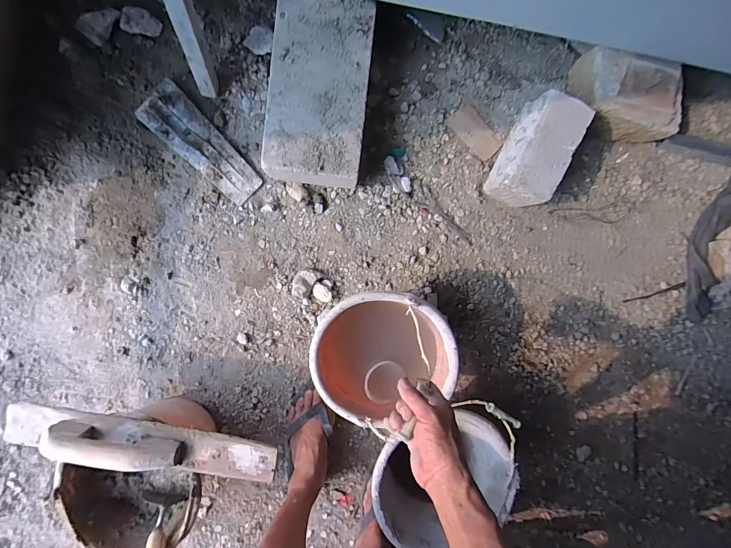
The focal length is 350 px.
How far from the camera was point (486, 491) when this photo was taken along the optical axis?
29.52 inches

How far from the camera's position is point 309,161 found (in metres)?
0.705

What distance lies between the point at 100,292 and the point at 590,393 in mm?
1223

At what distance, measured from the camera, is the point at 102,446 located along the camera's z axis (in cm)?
59.6

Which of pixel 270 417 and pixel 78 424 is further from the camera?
pixel 270 417

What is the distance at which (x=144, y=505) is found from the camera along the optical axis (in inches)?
29.46

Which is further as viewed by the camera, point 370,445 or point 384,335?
point 370,445

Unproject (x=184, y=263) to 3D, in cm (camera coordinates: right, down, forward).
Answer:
(-42.0, -2.4, 81.1)

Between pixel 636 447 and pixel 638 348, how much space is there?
26.8 cm

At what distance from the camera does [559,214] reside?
87.2 centimetres

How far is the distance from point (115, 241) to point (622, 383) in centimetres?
127.9

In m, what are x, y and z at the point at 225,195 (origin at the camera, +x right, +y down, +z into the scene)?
(-0.322, -0.180, 0.804)

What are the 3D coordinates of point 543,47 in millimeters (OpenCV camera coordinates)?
(421, -538, 829)

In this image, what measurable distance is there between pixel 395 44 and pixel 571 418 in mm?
1021

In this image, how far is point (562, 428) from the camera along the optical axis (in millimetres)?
905

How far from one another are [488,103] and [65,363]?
1.175m

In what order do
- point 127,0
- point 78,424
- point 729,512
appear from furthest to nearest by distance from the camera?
point 729,512
point 127,0
point 78,424

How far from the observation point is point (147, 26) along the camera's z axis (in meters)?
0.740

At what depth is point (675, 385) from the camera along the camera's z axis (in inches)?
35.79

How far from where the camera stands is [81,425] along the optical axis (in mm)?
626

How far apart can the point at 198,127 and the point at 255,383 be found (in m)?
0.605

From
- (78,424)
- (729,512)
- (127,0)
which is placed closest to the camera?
(78,424)
